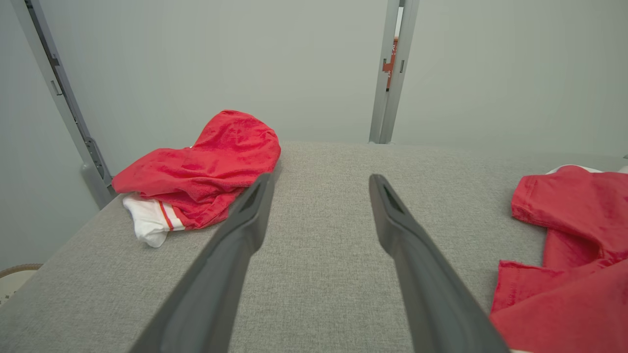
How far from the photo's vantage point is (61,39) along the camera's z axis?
0.66 metres

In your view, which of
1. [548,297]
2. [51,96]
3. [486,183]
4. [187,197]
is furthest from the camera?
[51,96]

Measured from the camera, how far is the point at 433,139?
80.7cm

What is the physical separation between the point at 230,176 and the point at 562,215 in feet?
1.28

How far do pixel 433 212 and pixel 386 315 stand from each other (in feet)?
0.49

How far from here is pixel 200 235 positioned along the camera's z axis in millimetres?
261

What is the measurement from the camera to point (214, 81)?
72.5 centimetres

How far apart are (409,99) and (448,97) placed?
0.392 feet

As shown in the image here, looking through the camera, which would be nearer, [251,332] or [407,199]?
[251,332]

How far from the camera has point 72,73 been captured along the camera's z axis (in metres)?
0.71

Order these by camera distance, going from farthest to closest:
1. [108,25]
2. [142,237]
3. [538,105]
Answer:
[538,105] → [108,25] → [142,237]

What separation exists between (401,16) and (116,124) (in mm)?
956

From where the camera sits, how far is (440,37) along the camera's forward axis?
65.9 centimetres

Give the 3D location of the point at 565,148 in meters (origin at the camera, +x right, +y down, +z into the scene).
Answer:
(0.902, -0.069, 0.817)

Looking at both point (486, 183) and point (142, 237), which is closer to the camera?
point (142, 237)

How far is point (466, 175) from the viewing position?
37.1 cm

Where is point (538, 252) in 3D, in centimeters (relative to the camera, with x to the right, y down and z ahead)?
(23.8, 9.0, 24.3)

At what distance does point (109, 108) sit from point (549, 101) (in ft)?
4.67

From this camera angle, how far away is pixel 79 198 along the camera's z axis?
601mm

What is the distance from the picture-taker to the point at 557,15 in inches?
24.35

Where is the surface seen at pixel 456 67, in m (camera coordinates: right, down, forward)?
(0.420, -0.296, 0.696)

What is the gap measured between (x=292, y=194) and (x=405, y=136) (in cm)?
60.7

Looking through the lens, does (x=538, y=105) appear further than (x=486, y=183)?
Yes
